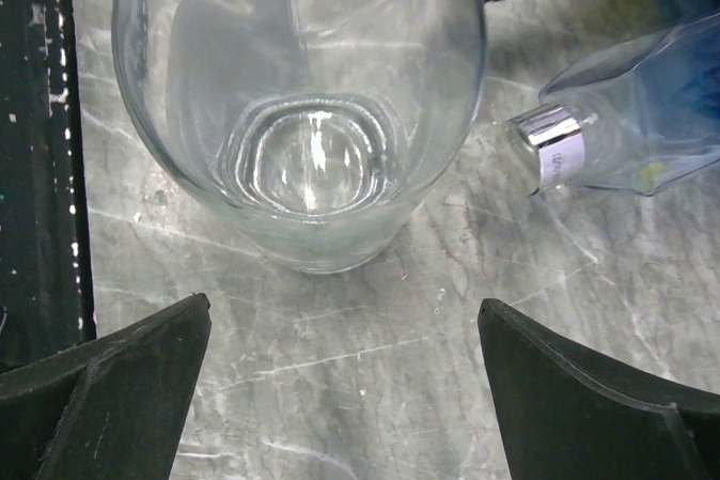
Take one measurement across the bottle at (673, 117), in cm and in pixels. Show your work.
Physical size ≈ 5.7 cm
Edges: (643, 36), (694, 173)
Apparent size = √((694 - 643)² + (173 - 36)²) = 146 px
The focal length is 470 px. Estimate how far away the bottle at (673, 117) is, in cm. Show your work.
Depth = focal length × physical size / apparent size = 470 × 5.7 / 146 = 18.3 cm
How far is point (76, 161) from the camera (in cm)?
24.2
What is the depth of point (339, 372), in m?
0.236
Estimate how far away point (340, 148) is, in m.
0.242
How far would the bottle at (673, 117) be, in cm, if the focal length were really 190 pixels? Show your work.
Depth = focal length × physical size / apparent size = 190 × 5.7 / 146 = 7.4 cm
